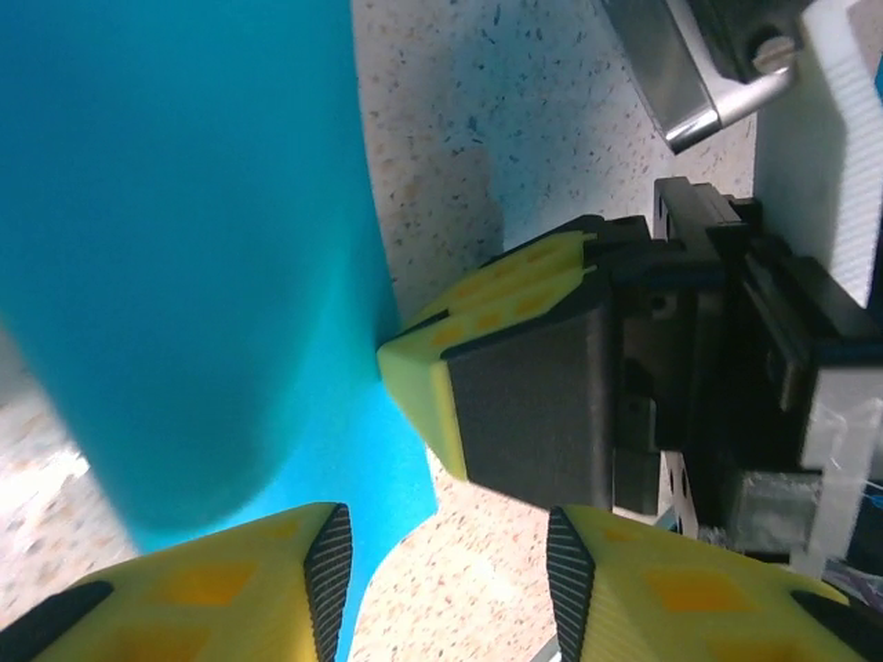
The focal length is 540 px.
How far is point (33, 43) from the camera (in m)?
0.083
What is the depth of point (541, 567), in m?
0.271
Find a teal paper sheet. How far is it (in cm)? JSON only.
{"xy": [197, 306], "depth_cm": 11.4}
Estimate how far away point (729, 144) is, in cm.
25.7
